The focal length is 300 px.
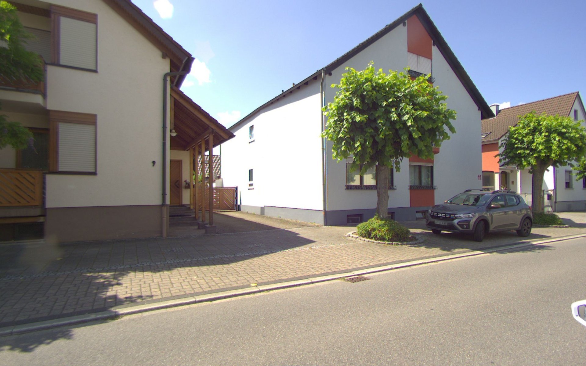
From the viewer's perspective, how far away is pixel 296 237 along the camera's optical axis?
9082 millimetres

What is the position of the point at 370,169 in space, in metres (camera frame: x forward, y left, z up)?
(14.22, -3.56, 0.70)

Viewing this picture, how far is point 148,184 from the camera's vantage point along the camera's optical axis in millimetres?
9149

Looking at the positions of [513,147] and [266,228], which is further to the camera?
[513,147]

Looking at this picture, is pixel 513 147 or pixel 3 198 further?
pixel 513 147

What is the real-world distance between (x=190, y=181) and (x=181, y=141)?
87.4 inches

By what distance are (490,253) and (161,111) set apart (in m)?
9.84

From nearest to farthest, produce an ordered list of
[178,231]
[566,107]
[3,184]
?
[3,184] < [178,231] < [566,107]

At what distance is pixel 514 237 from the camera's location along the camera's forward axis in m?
9.71

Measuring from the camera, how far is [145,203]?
29.9ft

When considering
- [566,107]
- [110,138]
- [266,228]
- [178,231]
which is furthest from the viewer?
[566,107]

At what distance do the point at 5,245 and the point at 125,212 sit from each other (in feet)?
8.64

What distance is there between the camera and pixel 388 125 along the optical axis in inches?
351

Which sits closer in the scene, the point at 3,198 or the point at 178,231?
the point at 3,198

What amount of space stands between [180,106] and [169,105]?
1.35 metres

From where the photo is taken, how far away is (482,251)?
7.76m

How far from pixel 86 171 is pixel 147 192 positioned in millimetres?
1642

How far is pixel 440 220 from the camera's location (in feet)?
33.0

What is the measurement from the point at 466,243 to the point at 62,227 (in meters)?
11.1

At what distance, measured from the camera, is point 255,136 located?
18.3 meters

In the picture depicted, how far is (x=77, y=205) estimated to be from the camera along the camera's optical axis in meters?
8.24

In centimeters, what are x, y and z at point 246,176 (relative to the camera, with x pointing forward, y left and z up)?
(1950, 316, 53)

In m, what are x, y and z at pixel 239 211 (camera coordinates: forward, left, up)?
(17.45, 3.25, -1.45)
